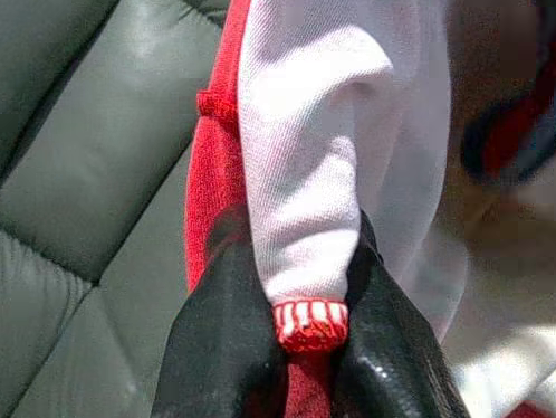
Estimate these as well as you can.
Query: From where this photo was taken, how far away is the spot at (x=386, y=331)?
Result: 6.1 cm
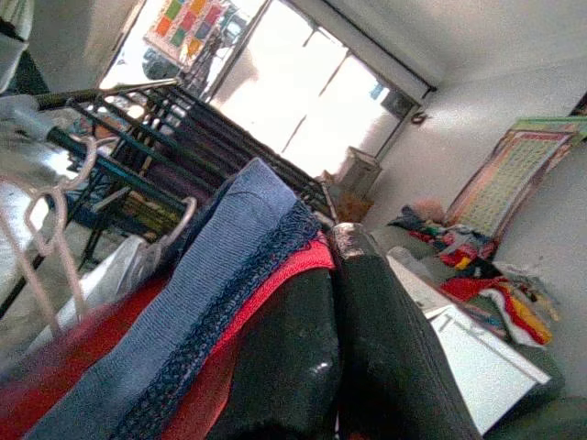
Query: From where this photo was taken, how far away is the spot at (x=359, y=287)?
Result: 7.1 cm
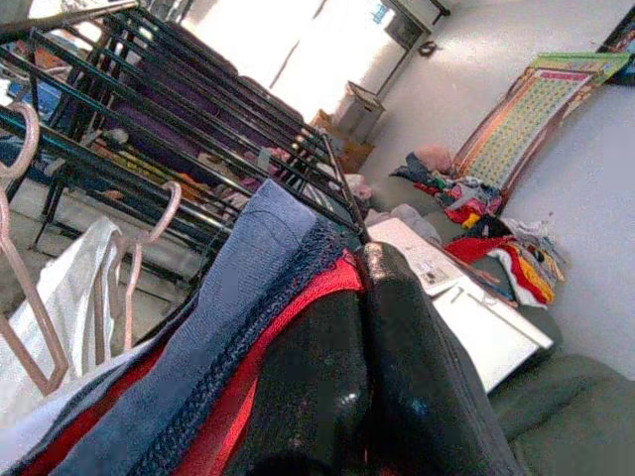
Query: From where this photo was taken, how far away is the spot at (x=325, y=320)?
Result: 6.6 cm
